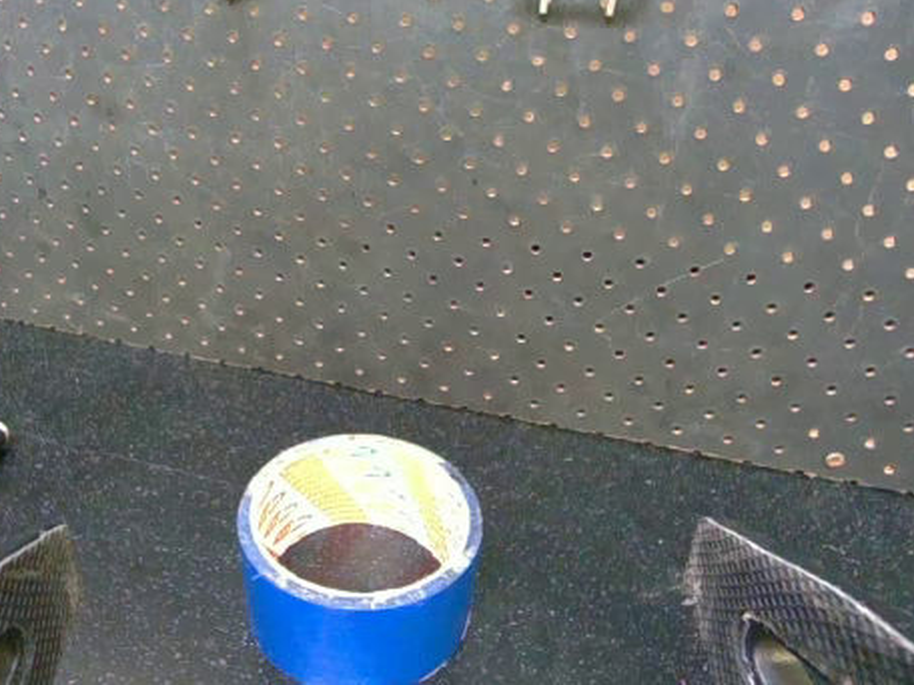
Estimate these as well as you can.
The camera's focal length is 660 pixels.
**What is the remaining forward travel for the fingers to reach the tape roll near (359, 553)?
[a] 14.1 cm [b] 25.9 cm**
a

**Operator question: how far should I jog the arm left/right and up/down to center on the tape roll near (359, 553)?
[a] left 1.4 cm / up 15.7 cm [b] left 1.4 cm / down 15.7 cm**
b

